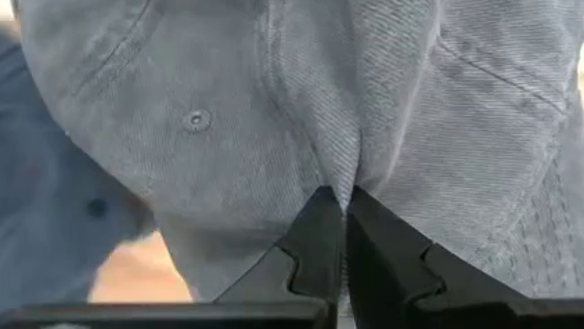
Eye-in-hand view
Which object has the greater depth, the point at (134, 252) or the point at (547, 10)?
=> The point at (134, 252)
Is the point at (544, 18) at less than 5cm from the camera?
=> No
dist the point at (547, 10) to the point at (134, 252)?
=> Approx. 25.8cm
Does the point at (443, 159) fall at a range of less than 8cm from the camera?
=> No
how far between the point at (443, 159) and the point at (242, 36)
=> Approx. 7.0cm
Let me check the distance from the point at (544, 18) to the point at (180, 141).
=> Approx. 11.8cm
Where along the depth axis is the point at (280, 162), counting from the camera?
=> Approx. 12.9cm
Depth of the point at (180, 141) from the viewer?
=> Approx. 14.2cm
